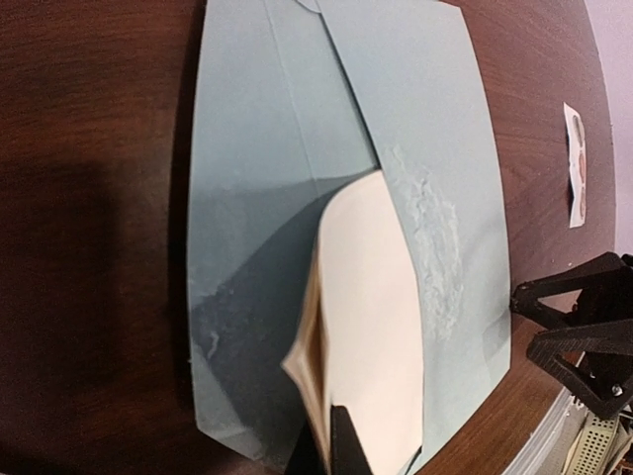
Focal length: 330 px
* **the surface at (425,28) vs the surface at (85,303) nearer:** The surface at (85,303).
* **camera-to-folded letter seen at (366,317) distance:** 0.110 m.
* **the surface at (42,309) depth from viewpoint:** 0.058 m.
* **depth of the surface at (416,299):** 0.125 m.
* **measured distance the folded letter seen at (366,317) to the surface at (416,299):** 0.026 m.
